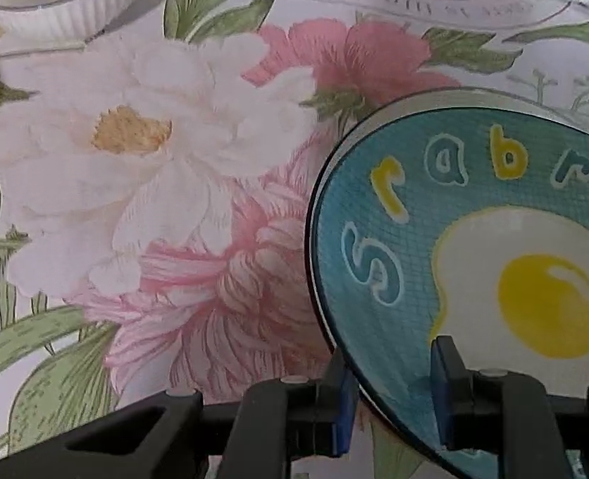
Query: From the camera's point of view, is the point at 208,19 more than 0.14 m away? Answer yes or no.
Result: Yes
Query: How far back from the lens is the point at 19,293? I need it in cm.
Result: About 23.9 cm
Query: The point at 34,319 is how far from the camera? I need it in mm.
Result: About 234 mm
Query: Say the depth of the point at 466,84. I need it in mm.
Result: About 326 mm
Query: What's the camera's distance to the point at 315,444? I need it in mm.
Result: About 99 mm
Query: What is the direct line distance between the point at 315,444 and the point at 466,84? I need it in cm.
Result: About 29.0 cm
